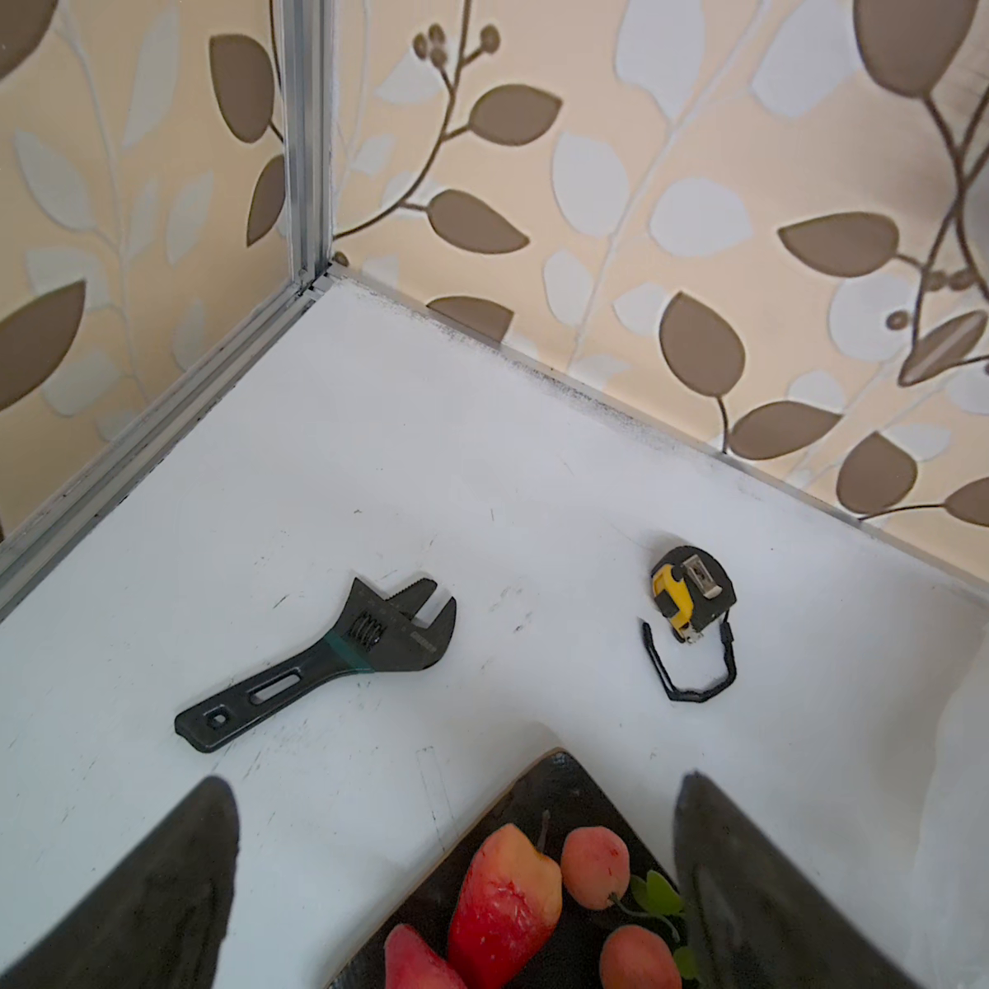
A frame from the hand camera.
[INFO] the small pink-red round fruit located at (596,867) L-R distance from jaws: 0.081 m right
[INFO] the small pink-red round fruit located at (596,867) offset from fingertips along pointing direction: 0.132 m
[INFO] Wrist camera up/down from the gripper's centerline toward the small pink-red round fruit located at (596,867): down
